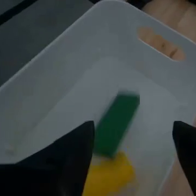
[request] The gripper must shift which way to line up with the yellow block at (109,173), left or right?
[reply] left
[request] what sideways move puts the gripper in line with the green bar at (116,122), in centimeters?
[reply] left: 1.3 centimeters
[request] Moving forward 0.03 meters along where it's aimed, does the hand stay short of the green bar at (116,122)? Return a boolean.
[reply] true
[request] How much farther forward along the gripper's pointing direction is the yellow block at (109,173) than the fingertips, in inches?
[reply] roughly 1.2 inches
